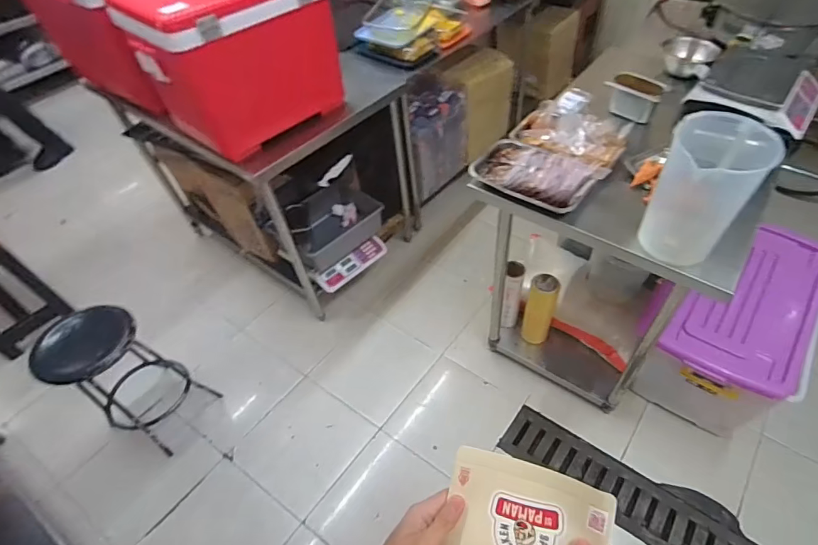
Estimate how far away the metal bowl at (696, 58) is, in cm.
150.5
